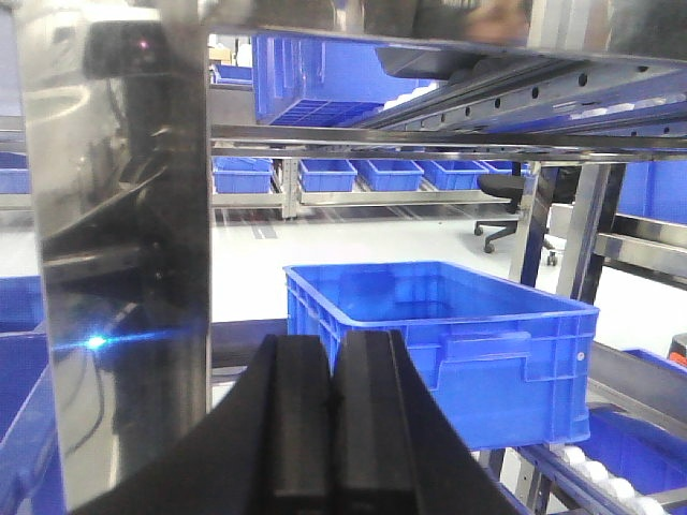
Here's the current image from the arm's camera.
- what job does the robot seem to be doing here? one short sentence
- it seems to be handling or picking from storage containers on racks.
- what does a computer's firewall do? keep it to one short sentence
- it filters network traffic to block unwanted connections.
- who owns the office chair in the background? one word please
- unknown
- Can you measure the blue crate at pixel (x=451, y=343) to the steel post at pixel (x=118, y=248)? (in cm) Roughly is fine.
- approx. 52 cm
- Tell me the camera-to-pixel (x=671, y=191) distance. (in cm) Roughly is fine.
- approx. 92 cm
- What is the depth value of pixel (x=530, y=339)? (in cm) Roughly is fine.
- approx. 63 cm
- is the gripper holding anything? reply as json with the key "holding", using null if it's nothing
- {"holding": null}
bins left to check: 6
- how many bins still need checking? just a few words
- 6 bins left
